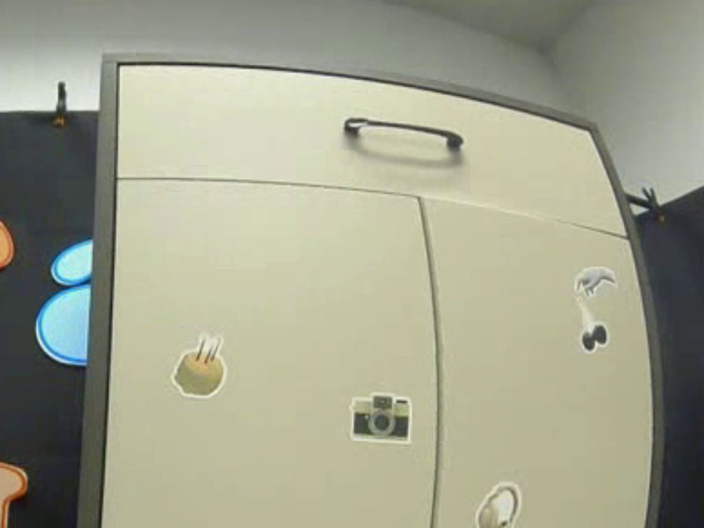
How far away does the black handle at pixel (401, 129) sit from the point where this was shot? About 23.9in
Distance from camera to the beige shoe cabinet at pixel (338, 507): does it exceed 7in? Yes
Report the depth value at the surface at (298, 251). About 19.5in
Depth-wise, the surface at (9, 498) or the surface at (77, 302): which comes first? The surface at (9, 498)
